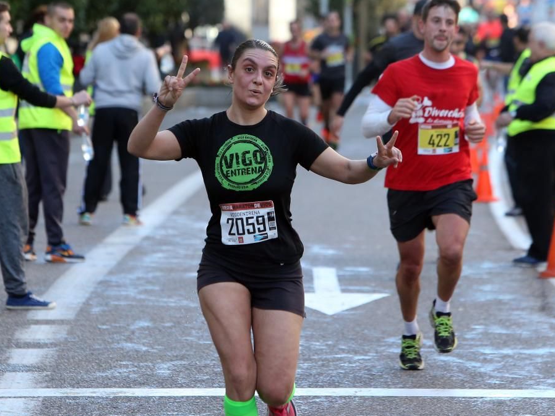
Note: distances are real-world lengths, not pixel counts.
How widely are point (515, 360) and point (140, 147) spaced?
152 inches

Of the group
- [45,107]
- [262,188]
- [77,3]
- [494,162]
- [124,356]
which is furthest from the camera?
[77,3]

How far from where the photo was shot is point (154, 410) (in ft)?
33.4

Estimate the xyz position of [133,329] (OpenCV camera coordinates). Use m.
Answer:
(-0.86, 0.73, 13.38)

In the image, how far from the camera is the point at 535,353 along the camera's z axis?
12.4 metres

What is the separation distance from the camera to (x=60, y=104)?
15324 mm

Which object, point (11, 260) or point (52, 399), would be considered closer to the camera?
point (52, 399)

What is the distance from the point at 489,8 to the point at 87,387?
69505mm

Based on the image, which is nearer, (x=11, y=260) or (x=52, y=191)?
(x=11, y=260)

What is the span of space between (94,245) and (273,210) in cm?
1011

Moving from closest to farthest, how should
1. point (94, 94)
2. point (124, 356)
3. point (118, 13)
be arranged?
point (124, 356) → point (94, 94) → point (118, 13)

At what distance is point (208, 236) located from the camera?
9.31 m

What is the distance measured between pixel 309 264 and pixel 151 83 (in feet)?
14.8

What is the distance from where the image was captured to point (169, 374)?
447 inches

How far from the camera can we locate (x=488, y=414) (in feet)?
33.3

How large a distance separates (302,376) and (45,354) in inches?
60.0

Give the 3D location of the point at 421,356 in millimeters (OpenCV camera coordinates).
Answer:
(796, 820, 12302)

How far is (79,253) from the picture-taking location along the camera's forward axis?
18227 millimetres

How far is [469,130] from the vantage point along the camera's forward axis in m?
12.1

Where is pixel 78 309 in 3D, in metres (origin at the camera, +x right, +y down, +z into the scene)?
(-1.27, 0.65, 14.27)

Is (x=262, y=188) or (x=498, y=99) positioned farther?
(x=498, y=99)

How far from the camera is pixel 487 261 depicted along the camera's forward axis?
1827cm

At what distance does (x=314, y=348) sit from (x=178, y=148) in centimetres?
380
